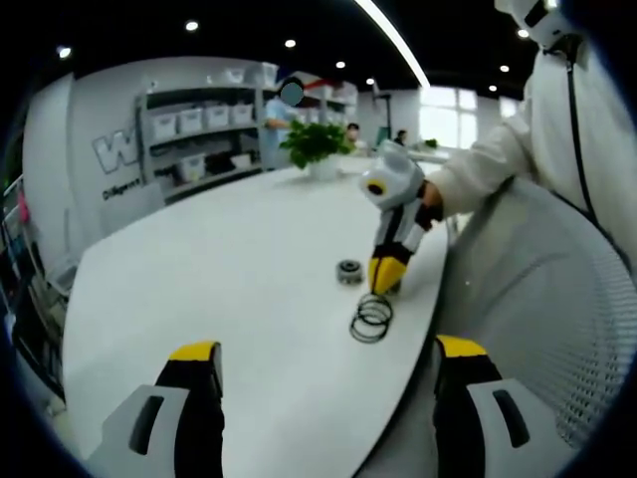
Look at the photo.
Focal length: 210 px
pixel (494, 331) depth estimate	12.5 cm
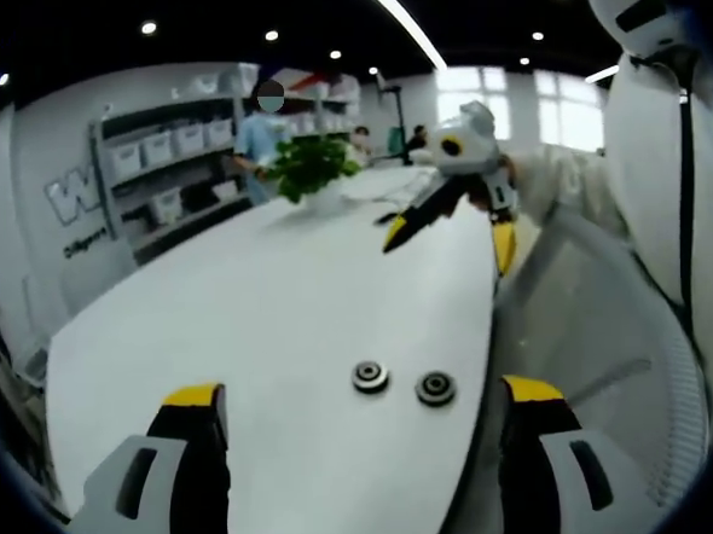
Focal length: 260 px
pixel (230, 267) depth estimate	65.5 cm
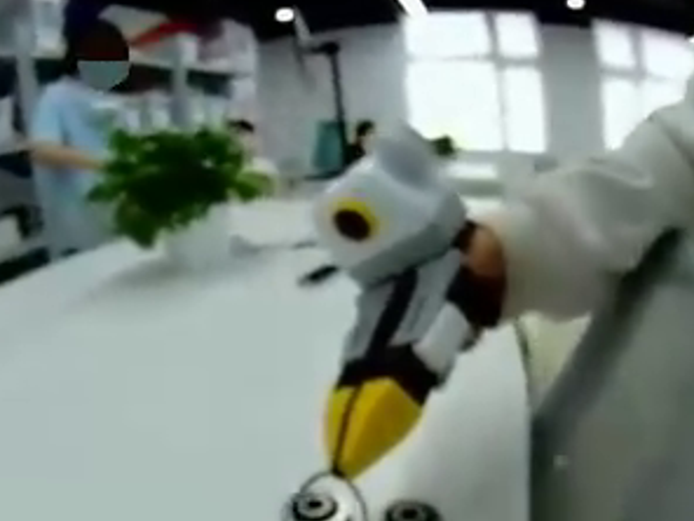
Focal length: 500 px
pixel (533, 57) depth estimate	466.2 cm
